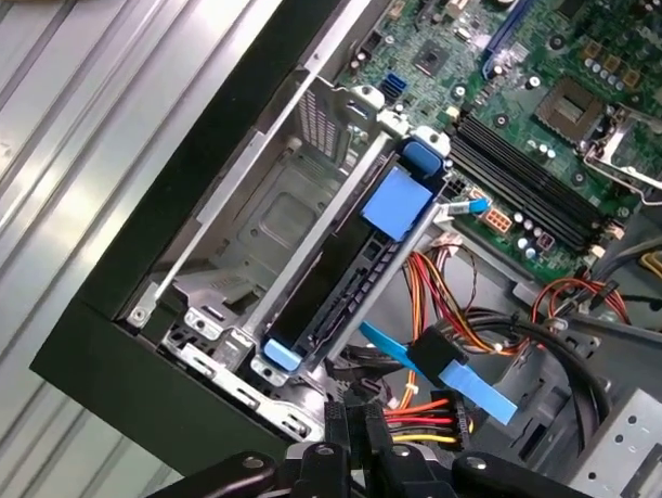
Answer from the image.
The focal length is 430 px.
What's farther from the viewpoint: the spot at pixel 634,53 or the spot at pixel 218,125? The spot at pixel 634,53
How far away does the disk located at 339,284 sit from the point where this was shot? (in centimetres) Approximately 19.1 cm
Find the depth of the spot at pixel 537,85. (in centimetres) Approximately 32.6 cm
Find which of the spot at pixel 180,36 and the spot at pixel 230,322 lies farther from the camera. The spot at pixel 180,36
